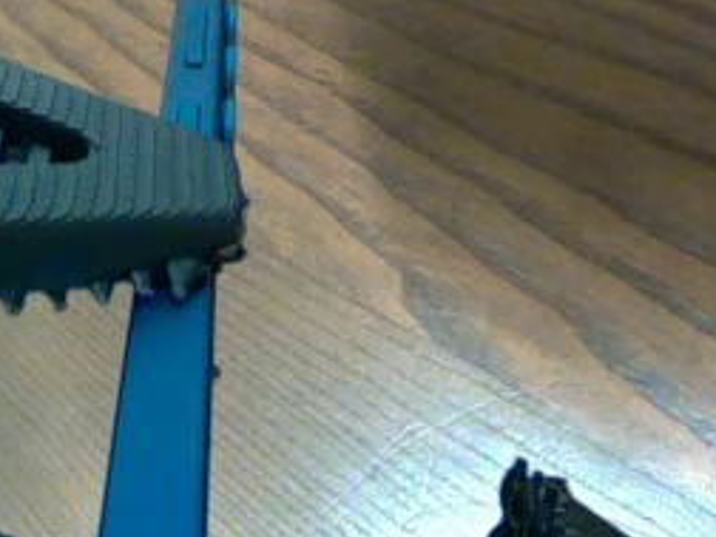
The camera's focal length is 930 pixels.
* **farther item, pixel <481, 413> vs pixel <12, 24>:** pixel <12, 24>
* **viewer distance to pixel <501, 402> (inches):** 8.5
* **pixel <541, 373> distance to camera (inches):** 8.3
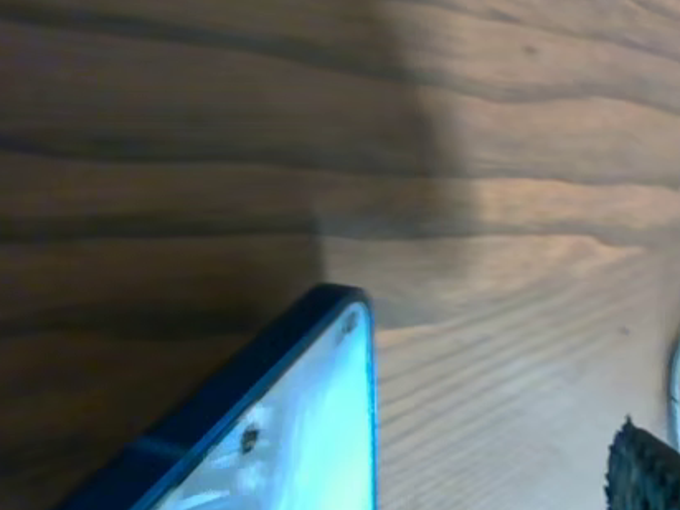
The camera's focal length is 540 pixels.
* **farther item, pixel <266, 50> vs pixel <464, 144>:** pixel <464, 144>
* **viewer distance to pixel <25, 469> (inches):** 3.3
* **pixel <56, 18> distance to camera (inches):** 2.9
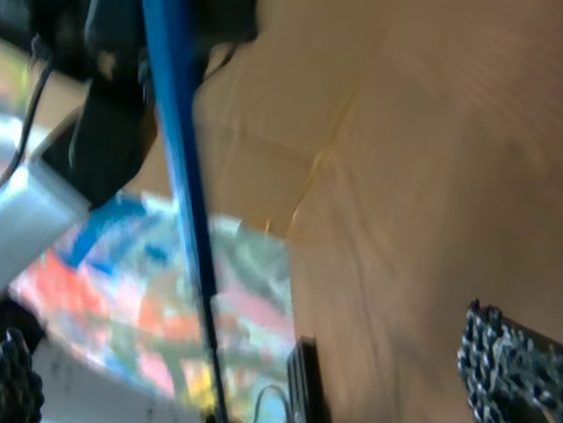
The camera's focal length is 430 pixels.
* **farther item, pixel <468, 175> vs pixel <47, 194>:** pixel <468, 175>
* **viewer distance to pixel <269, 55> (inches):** 30.9
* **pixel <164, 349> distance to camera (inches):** 47.5
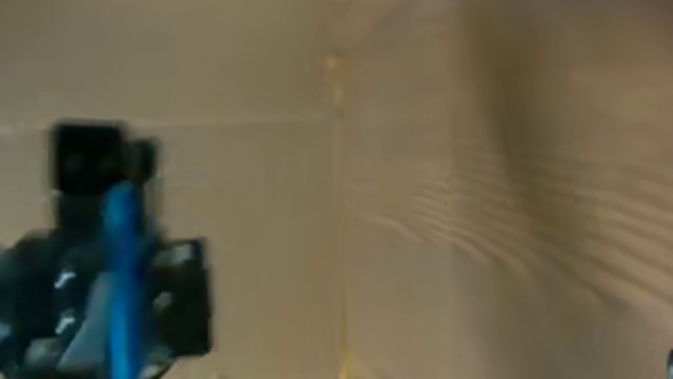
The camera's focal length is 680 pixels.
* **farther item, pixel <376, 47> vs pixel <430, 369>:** pixel <376, 47>
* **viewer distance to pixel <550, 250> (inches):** 17.9
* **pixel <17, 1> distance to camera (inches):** 32.9
